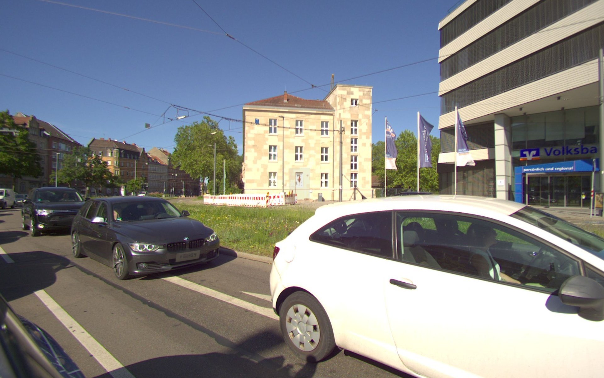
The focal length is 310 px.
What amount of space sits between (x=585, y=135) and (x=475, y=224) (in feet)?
108

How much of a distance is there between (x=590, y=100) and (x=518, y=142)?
7.93 meters

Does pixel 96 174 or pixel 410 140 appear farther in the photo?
pixel 96 174

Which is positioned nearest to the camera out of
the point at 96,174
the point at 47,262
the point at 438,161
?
the point at 47,262

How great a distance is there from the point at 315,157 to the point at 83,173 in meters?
52.5

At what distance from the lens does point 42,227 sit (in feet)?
36.0

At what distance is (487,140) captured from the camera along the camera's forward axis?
31224mm

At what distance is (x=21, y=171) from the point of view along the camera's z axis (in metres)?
45.8

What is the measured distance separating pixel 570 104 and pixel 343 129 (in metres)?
19.2

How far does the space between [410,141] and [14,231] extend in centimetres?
6548

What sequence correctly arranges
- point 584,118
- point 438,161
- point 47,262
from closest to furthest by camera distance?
point 47,262 < point 584,118 < point 438,161

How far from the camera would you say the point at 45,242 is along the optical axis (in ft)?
31.3

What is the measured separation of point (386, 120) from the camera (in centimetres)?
2465

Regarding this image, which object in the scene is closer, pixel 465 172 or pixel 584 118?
pixel 584 118

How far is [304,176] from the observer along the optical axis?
43.2 meters

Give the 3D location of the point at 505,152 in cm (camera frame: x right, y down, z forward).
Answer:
(1876, -308, 2826)

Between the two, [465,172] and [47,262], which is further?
[465,172]

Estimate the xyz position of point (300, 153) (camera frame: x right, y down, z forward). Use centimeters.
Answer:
(45, -480, 4466)

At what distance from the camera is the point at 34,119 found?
260 ft

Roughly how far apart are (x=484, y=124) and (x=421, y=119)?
12808 mm

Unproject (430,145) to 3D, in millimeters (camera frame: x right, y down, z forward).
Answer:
(9721, -2997, 22929)

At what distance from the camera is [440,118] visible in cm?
3499

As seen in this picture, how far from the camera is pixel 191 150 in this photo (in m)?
65.9
